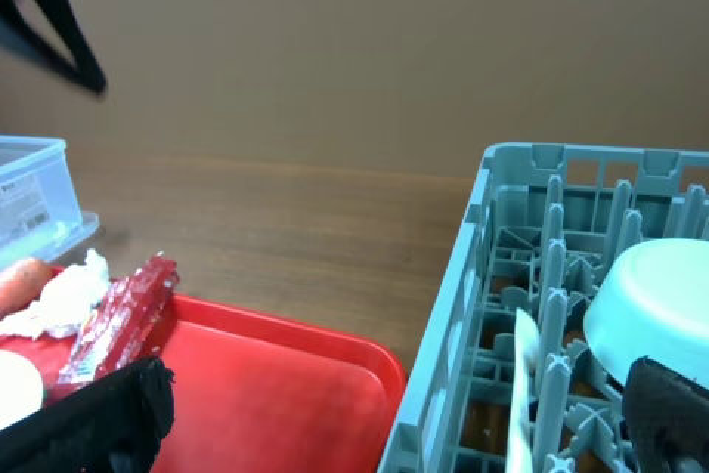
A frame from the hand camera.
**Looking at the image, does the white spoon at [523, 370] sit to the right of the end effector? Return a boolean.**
True

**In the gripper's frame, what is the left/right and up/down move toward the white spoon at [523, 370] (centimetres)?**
Right: 7.4 cm; down: 13.6 cm.

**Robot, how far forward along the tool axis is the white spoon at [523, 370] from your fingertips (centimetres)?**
14.6 cm.

